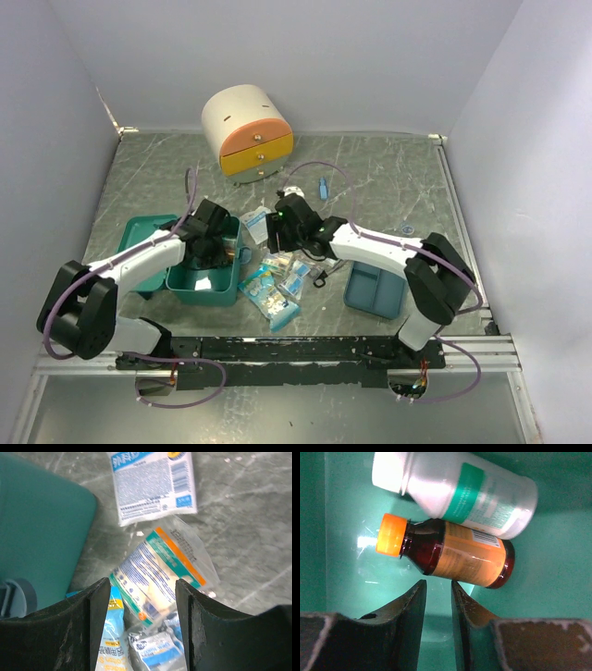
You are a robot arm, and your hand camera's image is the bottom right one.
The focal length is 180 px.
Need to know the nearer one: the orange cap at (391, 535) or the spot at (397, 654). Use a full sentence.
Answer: The nearer to the camera, of the orange cap at (391, 535) and the spot at (397, 654), is the spot at (397, 654).
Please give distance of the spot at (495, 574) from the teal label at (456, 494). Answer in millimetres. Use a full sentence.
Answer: The real-world distance between the spot at (495, 574) and the teal label at (456, 494) is approximately 63mm.
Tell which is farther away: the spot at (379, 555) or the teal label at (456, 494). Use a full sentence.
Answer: Comparing the spot at (379, 555) with the teal label at (456, 494), the object at greater depth is the spot at (379, 555).
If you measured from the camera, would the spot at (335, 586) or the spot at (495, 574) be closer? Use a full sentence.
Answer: From the camera's viewpoint, the closer of the spot at (335, 586) and the spot at (495, 574) is the spot at (495, 574).
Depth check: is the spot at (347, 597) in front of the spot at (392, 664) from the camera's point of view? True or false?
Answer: False.
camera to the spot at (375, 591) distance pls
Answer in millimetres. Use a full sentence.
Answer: The spot at (375, 591) has a depth from the camera of 176mm.
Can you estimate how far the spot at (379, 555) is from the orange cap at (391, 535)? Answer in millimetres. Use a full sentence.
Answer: The distance separating the orange cap at (391, 535) and the spot at (379, 555) is roughly 56mm.
